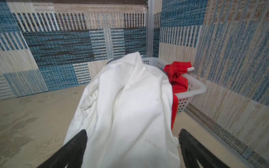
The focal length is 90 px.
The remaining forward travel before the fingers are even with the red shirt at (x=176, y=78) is 20.3 centimeters.
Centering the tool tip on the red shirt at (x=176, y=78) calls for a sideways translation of 13.9 centimeters to the right.
